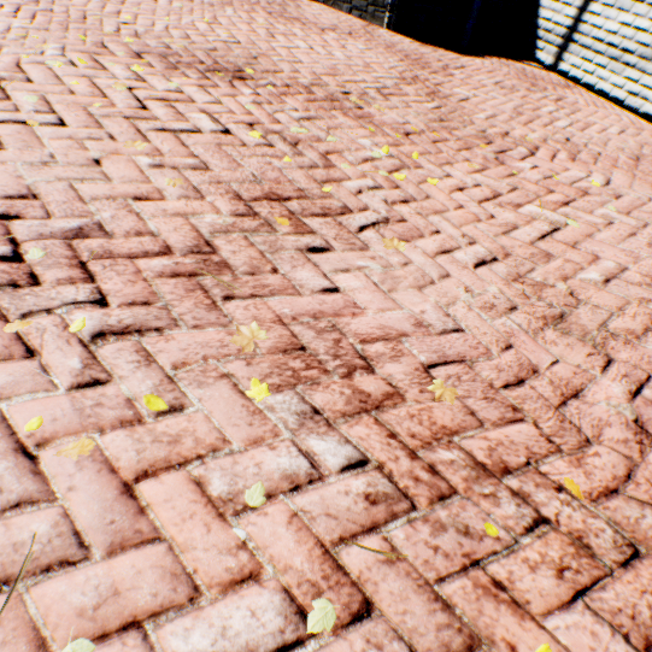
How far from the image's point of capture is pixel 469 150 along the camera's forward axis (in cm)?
344

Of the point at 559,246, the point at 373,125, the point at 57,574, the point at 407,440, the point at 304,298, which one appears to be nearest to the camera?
the point at 57,574

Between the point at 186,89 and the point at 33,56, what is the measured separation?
1207mm

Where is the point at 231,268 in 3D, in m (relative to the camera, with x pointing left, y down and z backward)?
(0.46, -0.29, -1.89)

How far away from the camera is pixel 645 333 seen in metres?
2.16

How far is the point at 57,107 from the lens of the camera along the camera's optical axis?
2.55 metres

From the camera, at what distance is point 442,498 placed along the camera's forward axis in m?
1.35

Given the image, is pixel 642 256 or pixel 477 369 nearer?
pixel 477 369

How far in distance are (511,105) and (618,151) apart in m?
1.23

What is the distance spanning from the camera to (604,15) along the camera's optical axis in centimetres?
521

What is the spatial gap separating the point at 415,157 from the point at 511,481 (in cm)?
253

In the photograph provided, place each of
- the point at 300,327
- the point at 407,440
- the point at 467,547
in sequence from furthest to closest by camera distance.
the point at 300,327
the point at 407,440
the point at 467,547

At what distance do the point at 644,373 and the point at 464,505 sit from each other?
132 cm

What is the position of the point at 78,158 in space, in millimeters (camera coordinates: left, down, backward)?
(1452, -984, -2235)

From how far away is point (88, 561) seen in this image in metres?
1.05

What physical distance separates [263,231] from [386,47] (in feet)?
14.7

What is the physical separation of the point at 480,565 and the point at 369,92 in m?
4.09

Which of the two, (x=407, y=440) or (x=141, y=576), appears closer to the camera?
(x=141, y=576)

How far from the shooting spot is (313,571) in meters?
1.14

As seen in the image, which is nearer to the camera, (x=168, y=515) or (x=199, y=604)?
(x=199, y=604)

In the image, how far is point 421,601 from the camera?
114 centimetres

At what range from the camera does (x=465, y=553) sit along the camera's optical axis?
125 centimetres

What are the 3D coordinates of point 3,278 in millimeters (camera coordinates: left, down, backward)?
(1363, -199, -1598)
